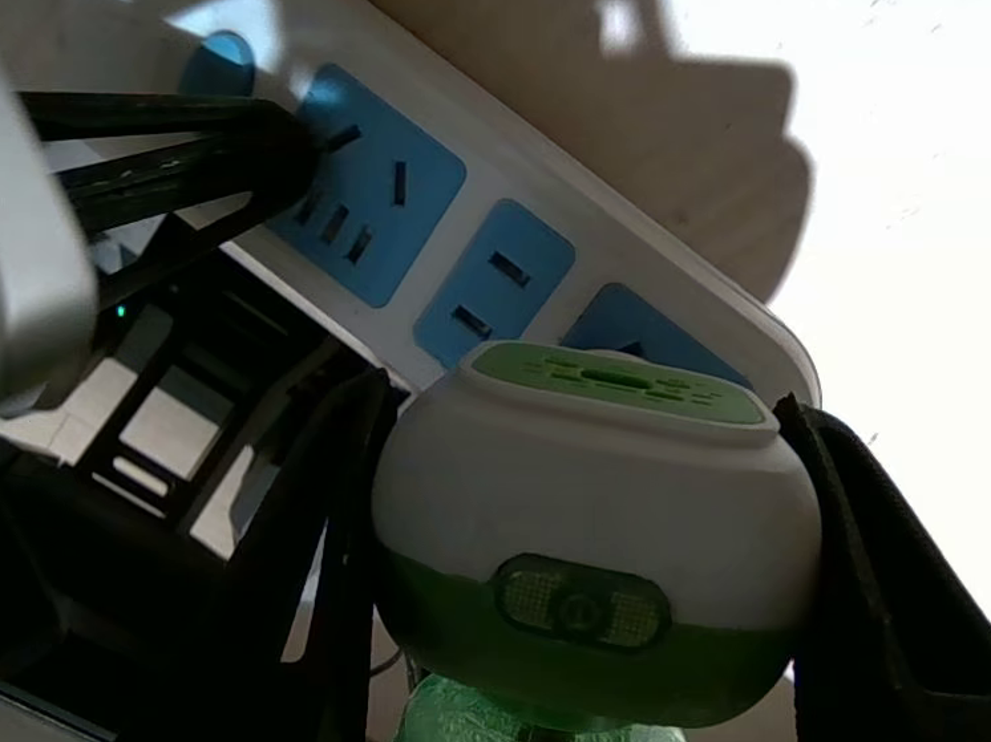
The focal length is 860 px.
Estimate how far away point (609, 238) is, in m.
0.213
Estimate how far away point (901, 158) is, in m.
0.210
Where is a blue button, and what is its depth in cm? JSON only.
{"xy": [225, 56], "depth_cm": 20.7}
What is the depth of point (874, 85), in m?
0.202
